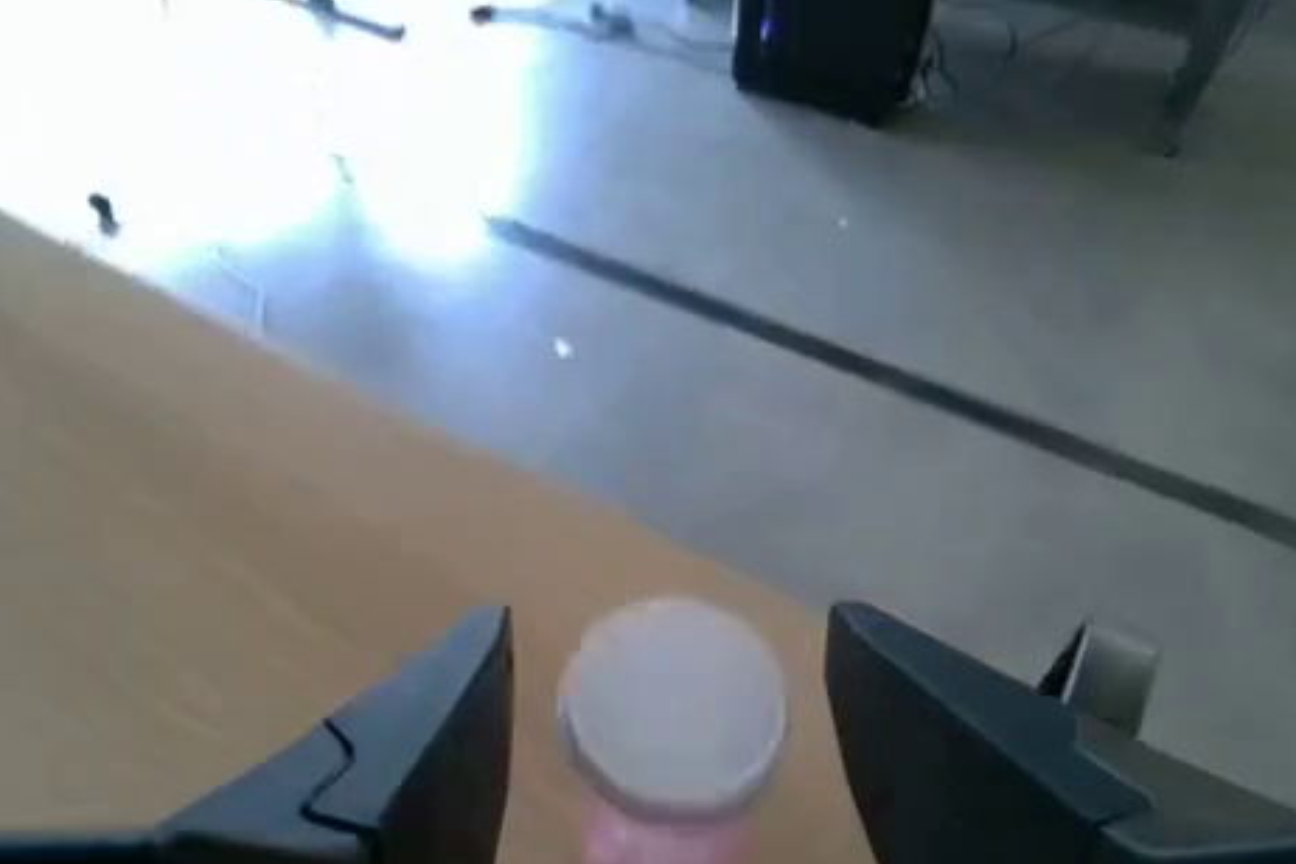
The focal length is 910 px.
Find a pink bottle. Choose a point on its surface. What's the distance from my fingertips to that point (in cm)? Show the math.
Where the fingertips would meet: at (685, 639), depth ≈ 10.9 cm
Pink bottle: at (671, 716), depth ≈ 10.3 cm
Forward = object depth - fingertip depth = 10.3 - 10.9 = -0.6 cm
Right of the fingertips ≈ -0.2 cm
Down from the fingertips ≈ 0.8 cm
Distance = sqrt(forward^2 + right^2 + down^2) = sqrt((-0.6)^2 + (-0.2)^2 + 0.8^2) = 1.0 cm
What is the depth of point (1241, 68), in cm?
273.3
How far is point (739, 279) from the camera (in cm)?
194.8
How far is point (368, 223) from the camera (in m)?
2.07
